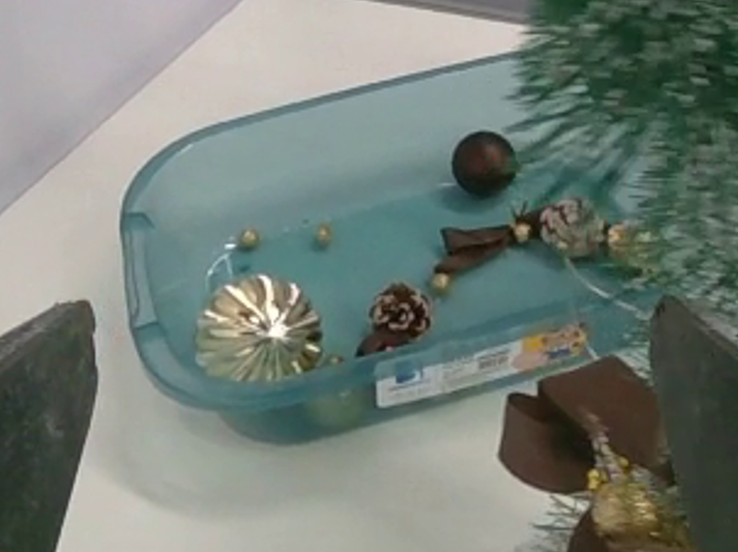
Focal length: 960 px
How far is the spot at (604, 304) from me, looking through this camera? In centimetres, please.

52.6 cm

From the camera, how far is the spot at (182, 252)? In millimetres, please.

645 mm

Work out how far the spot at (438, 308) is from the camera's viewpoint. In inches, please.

24.9 in

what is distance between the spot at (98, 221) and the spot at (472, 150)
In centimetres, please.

29.5 cm

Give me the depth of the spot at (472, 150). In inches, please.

26.8 in

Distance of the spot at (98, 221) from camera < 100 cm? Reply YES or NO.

YES

